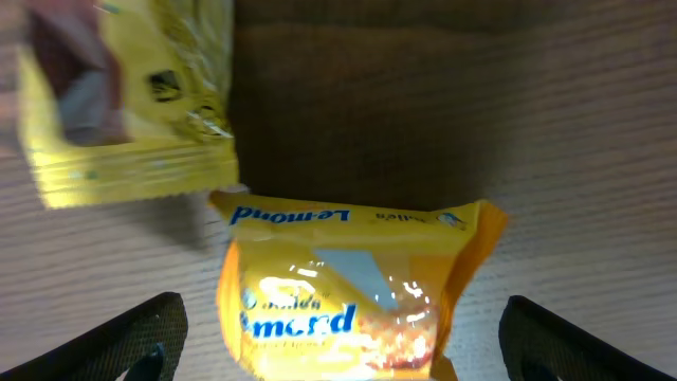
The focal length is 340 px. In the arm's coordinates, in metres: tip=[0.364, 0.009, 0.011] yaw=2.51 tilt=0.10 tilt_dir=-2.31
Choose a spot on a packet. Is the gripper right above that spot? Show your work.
Packet: at (346, 275)
Spot straight below the gripper: (337, 312)
Offset right in the picture ≈ 0.002 m
Offset up in the picture ≈ 0.015 m
Picture right, in the arm's axes = (cos(yaw), sin(yaw)) = (cos(2.51), sin(2.51)) = (-0.807, 0.590)
Picture up, in the arm's axes = (-sin(yaw), cos(yaw)) = (-0.590, -0.807)
Move = offset right · picture right + offset up · picture up = 0.002 · (-0.807, 0.590) + 0.015 · (-0.590, -0.807) = (-0.010, -0.011) m
Target = tip + move = (0.364, 0.009) + (-0.010, -0.011) = (0.354, -0.002) m
Length of the move = √((-0.010)² + (-0.011)²) = 0.015 m
Lined up (within 0.02 m)? 0.015 < 0.02, so yes
